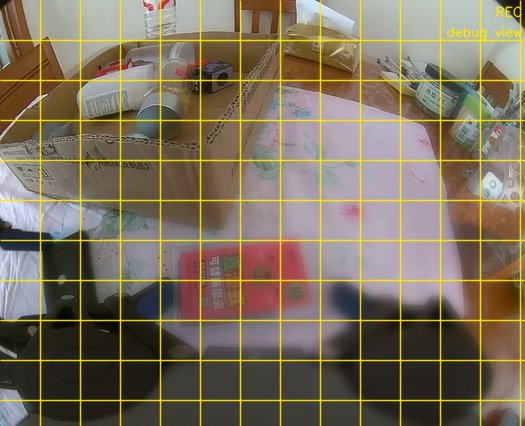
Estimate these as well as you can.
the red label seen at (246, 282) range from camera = 142 mm.
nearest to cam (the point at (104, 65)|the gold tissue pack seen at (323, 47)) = The point at (104, 65).
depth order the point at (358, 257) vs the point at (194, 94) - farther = The point at (194, 94).
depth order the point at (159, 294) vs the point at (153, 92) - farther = The point at (153, 92).
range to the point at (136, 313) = 74 mm.
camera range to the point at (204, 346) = 130 mm.
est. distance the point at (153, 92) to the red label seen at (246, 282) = 166 mm.
